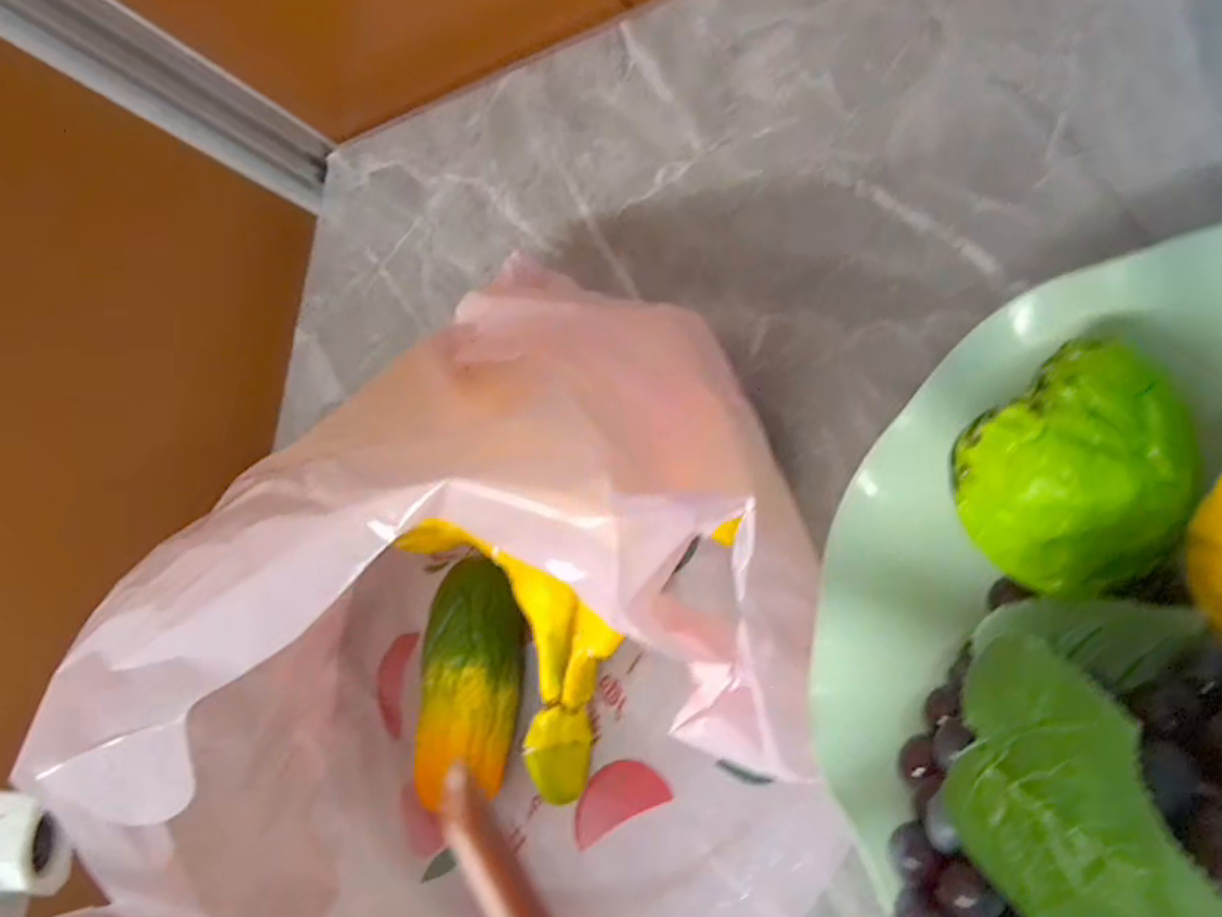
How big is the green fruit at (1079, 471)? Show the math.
Physical span ≈ 6.3 cm
Edge pixels: (1018, 398), (1160, 567)
Apparent span = √((1160 - 1018)² + (567 - 398)²) = 221 px
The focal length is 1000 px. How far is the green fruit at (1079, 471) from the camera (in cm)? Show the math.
Distance from the camera = focal length · physical span / apparent span = 1000 · 6.3 / 221 = 28.5 cm
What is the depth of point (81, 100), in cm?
70.4
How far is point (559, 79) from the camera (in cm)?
60.5
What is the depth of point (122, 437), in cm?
73.5
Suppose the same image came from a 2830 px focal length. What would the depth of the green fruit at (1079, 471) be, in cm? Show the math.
Distance from the camera = focal length · physical span / apparent span = 2830 · 6.3 / 221 = 80.7 cm
